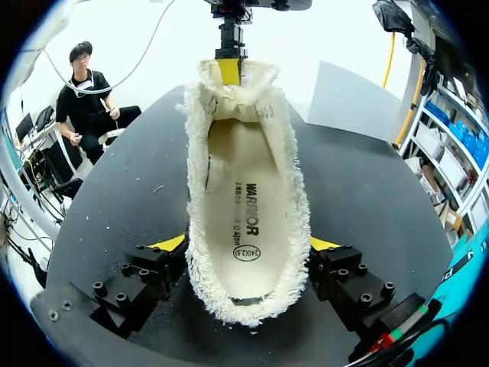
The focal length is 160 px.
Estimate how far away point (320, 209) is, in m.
0.153
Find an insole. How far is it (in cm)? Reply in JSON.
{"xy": [245, 195], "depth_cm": 12.7}
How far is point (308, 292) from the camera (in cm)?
9.6
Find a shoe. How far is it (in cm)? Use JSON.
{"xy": [250, 231], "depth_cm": 10.7}
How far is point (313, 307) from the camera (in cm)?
8.5
